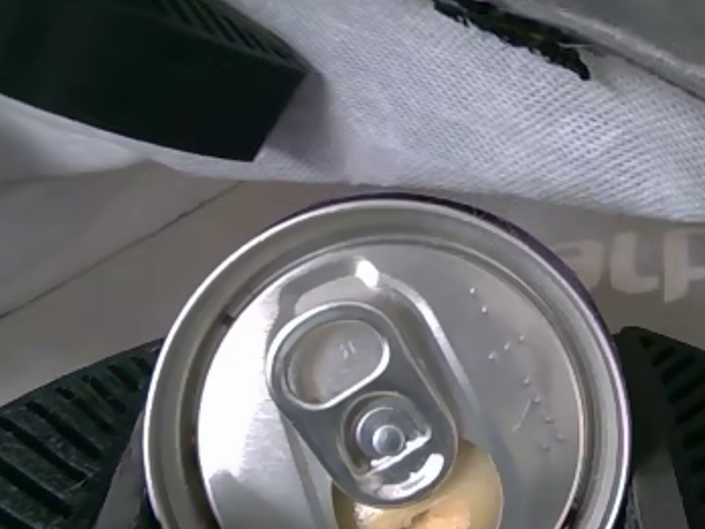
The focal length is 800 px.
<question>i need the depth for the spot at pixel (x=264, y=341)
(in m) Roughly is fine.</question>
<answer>That's 0.09 metres.</answer>
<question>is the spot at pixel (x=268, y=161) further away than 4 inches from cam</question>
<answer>yes</answer>
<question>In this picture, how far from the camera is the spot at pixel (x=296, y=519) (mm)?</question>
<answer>Close to 90 millimetres.</answer>
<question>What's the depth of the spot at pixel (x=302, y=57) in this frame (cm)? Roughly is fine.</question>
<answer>Estimated at 16 centimetres.</answer>
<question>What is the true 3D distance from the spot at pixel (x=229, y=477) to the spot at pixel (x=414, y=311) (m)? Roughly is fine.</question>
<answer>Close to 0.03 metres.</answer>
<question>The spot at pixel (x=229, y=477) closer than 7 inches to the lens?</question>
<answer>yes</answer>
